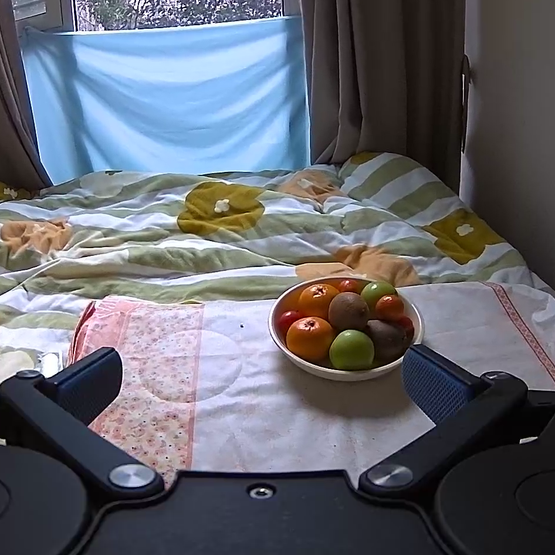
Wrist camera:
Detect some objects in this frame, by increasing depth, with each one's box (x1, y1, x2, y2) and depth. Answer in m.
- green apple: [329, 330, 375, 371], 0.482 m
- brown kiwi: [365, 320, 410, 364], 0.508 m
- orange fruit: [286, 317, 335, 362], 0.511 m
- brown kiwi: [328, 292, 370, 331], 0.525 m
- red fruit: [375, 295, 405, 321], 0.535 m
- orange fruit: [297, 283, 339, 320], 0.568 m
- green apple: [361, 281, 397, 310], 0.575 m
- white bowl: [269, 275, 424, 382], 0.606 m
- light blue cloth: [21, 17, 309, 182], 1.704 m

